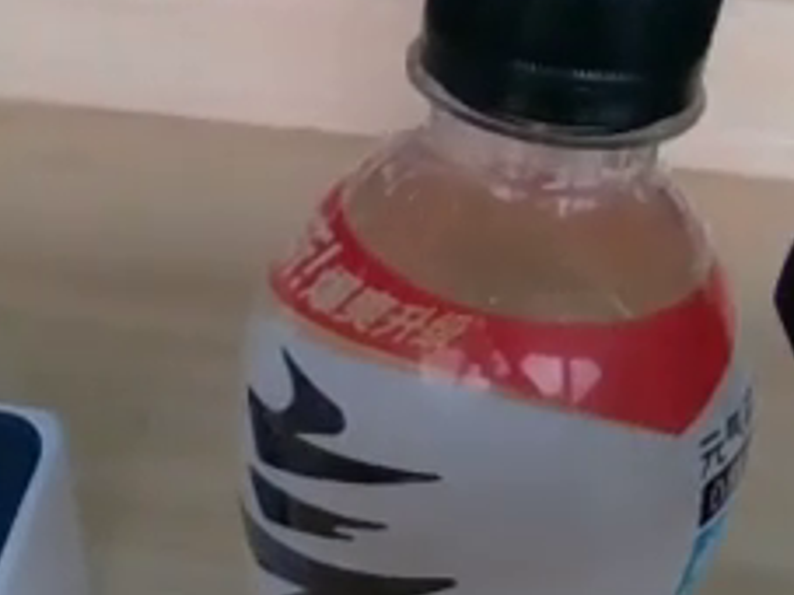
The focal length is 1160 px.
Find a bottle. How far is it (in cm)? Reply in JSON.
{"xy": [494, 407], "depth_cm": 12.2}
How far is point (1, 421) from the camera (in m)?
0.267
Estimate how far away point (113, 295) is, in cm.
42.4
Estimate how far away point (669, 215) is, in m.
0.129
